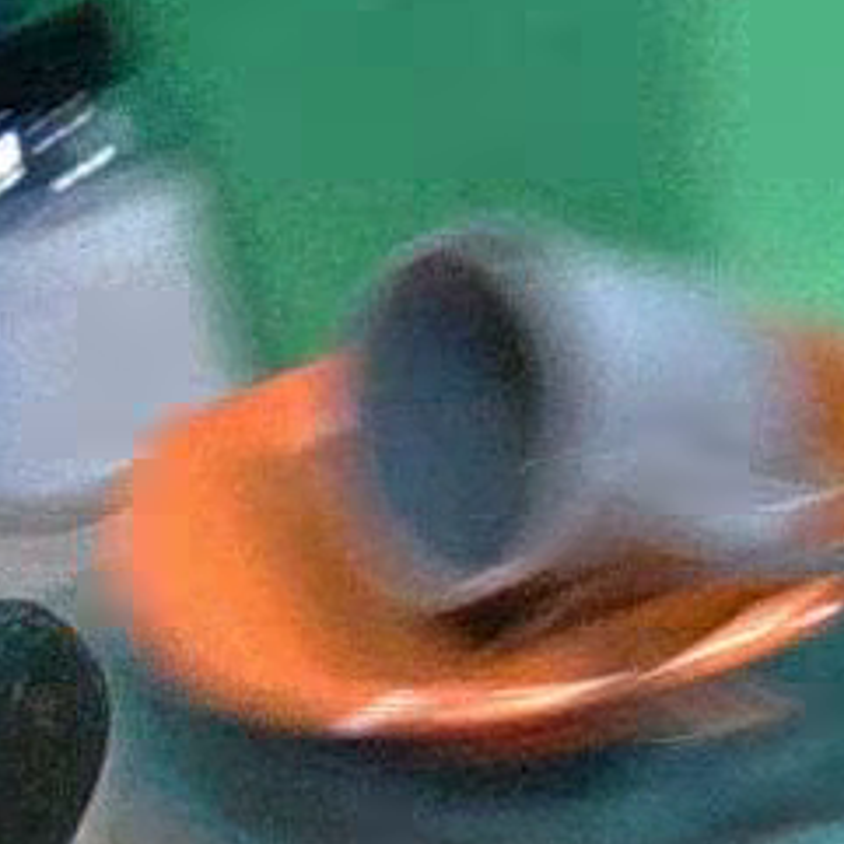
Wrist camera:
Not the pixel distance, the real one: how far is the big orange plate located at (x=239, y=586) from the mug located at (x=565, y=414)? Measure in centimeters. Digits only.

9.6

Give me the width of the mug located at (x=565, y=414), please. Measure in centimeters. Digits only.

6.7

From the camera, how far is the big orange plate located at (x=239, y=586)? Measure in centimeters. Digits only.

32.5

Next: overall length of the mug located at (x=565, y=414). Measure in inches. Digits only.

3.8

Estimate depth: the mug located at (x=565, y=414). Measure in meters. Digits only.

0.265

